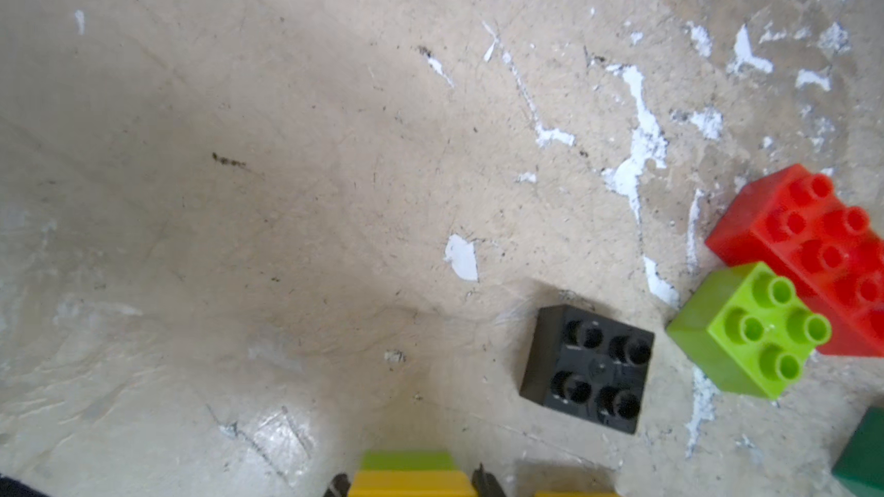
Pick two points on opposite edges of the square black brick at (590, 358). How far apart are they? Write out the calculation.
Physical size ≈ 3.1 cm
Endpoints: (572, 416), (604, 317)
Size in the image = √((604 - 572)² + (416 - 317)²) = 104 px
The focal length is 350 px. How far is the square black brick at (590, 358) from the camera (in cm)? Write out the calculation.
Distance from the camera = focal length × physical size / size in the image = 350 × 3.1 / 104 = 10.4 cm
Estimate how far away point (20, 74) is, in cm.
12.5
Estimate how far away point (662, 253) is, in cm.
13.6
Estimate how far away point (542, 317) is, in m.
0.124
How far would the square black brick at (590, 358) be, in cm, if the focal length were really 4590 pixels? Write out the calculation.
Distance from the camera = focal length × physical size / size in the image = 4590 × 3.1 / 104 = 136.8 cm
